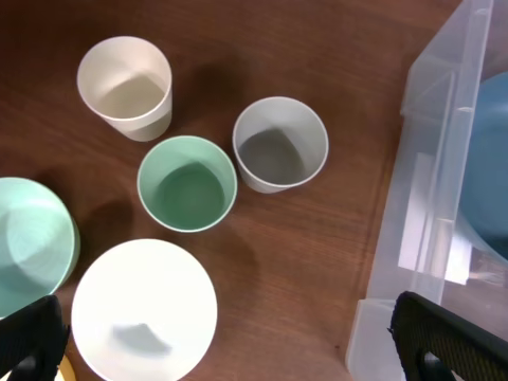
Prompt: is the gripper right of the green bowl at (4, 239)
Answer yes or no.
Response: Yes.

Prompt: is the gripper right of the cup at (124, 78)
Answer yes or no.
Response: Yes.

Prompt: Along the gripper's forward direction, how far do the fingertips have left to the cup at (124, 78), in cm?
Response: Close to 27.7 cm.

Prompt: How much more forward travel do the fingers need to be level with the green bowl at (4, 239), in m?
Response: Close to 0.208 m.

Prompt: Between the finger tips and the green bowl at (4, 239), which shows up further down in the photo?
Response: The finger tips are further down in the photo.

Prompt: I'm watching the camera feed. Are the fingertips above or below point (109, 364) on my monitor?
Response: In the 2D image, the fingertips are above point (109, 364).

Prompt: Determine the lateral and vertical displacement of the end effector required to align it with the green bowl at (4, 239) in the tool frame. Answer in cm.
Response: It's 22.3 cm to the left and 11.7 cm down.

